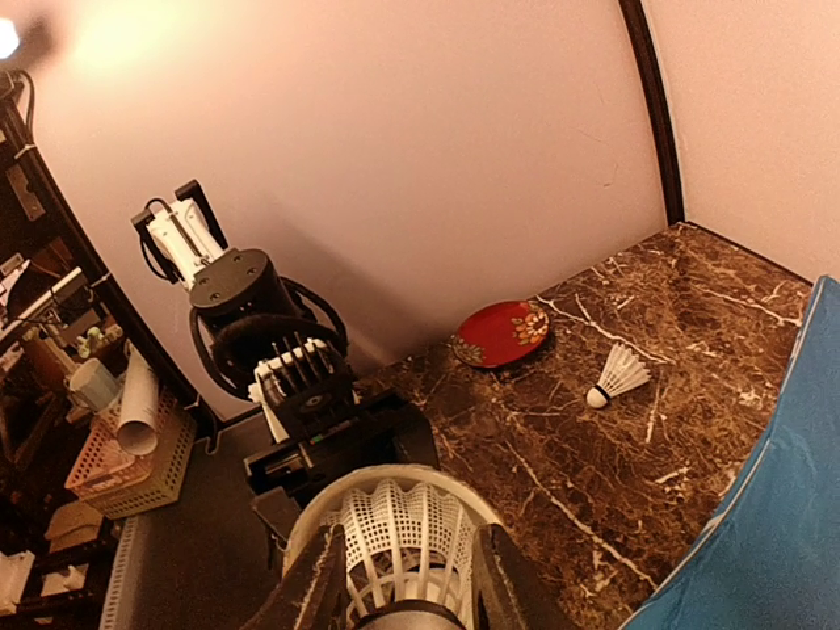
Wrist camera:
The fingertips would draw level with the blue cover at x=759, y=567 after a forward move of 8cm.
Relative to the end effector, the blue cover falls on the right.
